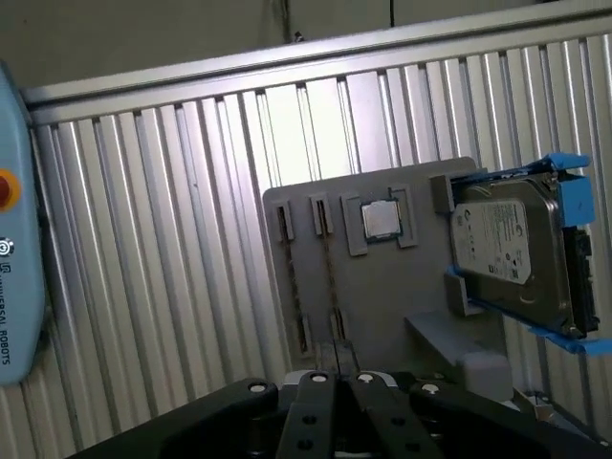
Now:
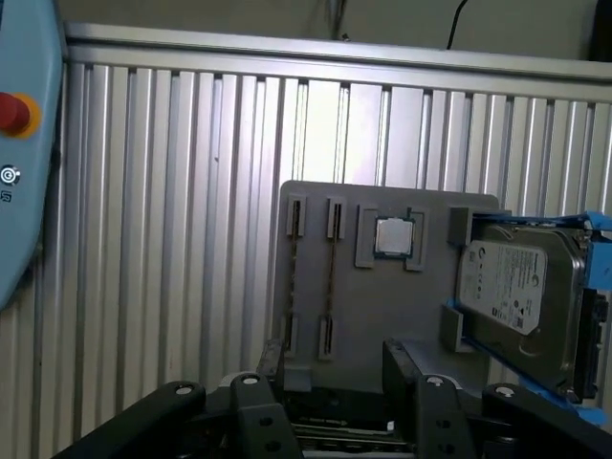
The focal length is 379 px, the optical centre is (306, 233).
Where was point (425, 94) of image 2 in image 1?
[379, 75]
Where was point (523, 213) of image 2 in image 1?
[501, 167]
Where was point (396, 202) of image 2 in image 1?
[375, 185]
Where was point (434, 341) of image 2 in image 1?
[444, 310]
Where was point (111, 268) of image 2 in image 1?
[120, 311]
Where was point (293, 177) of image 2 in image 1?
[272, 185]
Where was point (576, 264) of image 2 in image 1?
[550, 206]
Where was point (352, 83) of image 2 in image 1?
[307, 82]
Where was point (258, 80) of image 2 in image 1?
[217, 101]
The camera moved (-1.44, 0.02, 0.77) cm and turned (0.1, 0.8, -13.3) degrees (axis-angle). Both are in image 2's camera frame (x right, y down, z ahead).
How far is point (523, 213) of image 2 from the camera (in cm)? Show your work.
Match in image 1: (501, 167)
Lens distortion: small
Corrected for the turn = (501, 167) rotated by (-0.1, -0.8, 13.3) degrees = (504, 214)
Parallax in x = 504 - 523 = -19 px
Pixels from centre = 504 - 306 = 198 px
Depth = (focal length · move right - pixels from centre · move ahead) / parallax = (379 · (-1.44) - 198 · 0.77) / (-19) = (-545.76 - 152.46) / (-19) = -698.22 / (-19) = 36.7 cm
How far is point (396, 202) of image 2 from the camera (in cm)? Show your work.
Match in image 1: (375, 185)
Lens distortion: small
Corrected for the turn = (375, 185) rotated by (-0.1, -0.8, 13.3) degrees = (379, 202)
Parallax in x = 379 - 396 = -17 px
Pixels from centre = 379 - 306 = 73 px
Depth = (focal length · move right - pixels from centre · move ahead) / parallax = (379 · (-1.44) - 73 · 0.77) / (-17) = (-545.76 - 56.21) / (-17) = -601.97 / (-17) = 35.4 cm
